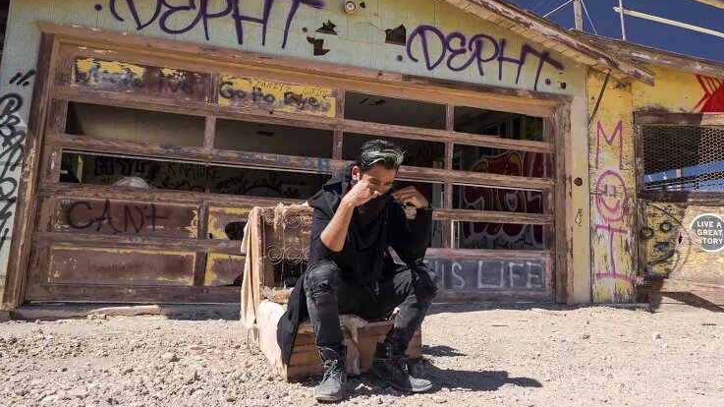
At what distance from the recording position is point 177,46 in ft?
21.6

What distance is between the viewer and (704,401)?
10.3ft

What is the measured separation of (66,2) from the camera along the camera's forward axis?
6.39 m

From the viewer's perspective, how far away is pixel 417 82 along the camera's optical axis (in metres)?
7.50

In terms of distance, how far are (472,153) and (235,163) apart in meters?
6.69

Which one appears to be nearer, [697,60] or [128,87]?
[128,87]

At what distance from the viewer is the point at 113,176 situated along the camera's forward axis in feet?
40.2

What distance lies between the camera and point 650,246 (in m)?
8.39

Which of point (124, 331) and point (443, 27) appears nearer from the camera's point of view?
point (124, 331)

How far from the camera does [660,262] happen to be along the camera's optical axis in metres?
8.32

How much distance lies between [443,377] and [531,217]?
15.1ft

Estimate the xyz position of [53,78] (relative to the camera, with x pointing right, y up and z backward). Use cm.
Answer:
(-310, 128, -636)

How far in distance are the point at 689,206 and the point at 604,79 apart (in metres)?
2.19

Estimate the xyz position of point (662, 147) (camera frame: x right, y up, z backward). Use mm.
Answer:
(5755, 1055, -11048)

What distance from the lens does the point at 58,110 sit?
21.1 feet

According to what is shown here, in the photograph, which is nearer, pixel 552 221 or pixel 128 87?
pixel 128 87

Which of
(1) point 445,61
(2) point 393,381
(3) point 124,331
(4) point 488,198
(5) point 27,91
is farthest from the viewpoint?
(4) point 488,198

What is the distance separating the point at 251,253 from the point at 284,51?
3311 millimetres

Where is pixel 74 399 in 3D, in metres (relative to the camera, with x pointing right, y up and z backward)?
(-1.41, -0.96, -3.18)

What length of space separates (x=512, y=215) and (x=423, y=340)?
3241 millimetres

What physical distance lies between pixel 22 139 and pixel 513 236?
297 inches

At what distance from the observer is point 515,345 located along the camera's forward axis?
4.84m

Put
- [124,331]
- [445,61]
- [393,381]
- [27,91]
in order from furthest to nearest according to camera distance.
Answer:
[445,61] > [27,91] > [124,331] > [393,381]
